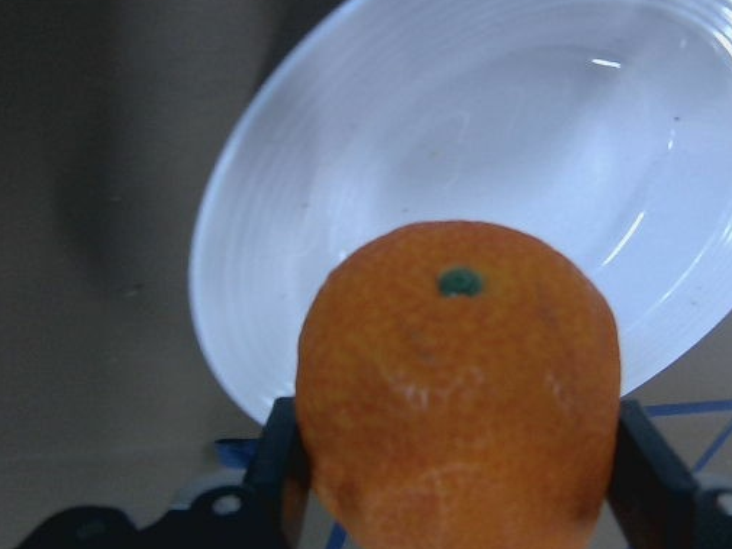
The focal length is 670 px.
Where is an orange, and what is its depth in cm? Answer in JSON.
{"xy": [457, 384], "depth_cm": 12.0}
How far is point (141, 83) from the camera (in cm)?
19.7
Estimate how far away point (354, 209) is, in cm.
23.0
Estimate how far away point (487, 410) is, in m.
0.119
